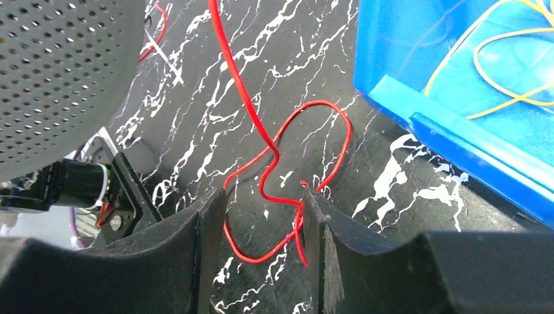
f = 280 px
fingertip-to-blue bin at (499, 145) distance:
11 cm.
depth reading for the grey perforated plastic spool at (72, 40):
11 cm.
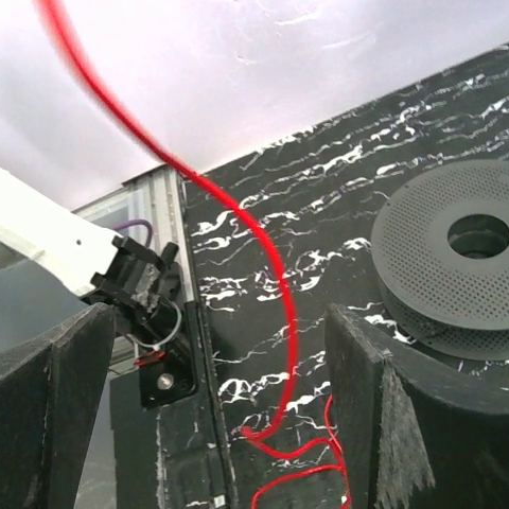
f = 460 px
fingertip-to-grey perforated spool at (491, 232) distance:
40 cm.
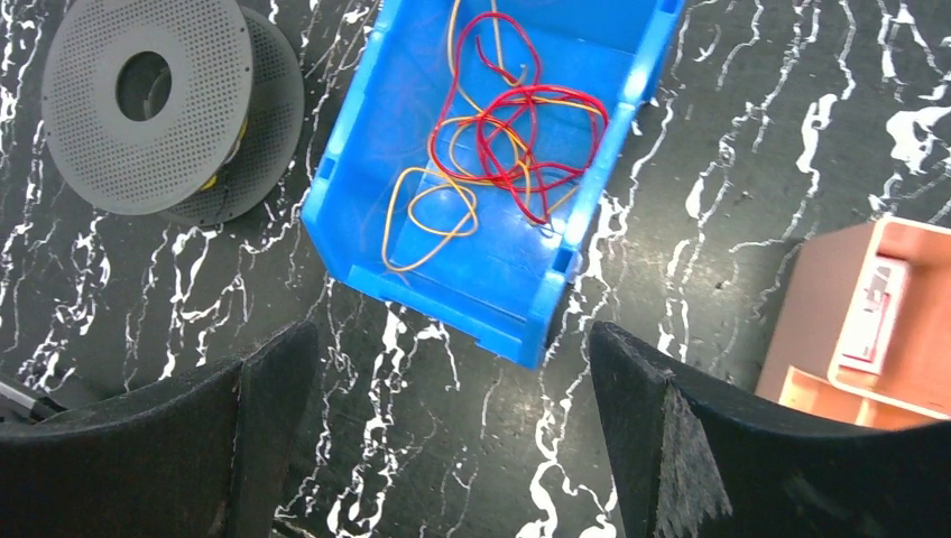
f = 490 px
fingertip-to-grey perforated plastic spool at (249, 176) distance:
34 cm.
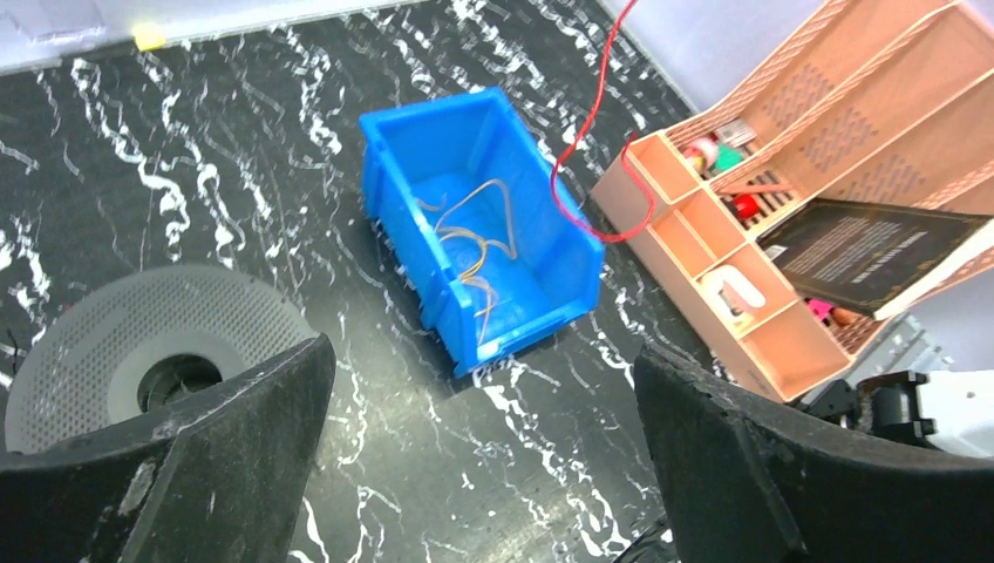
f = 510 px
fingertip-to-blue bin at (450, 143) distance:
43 cm.
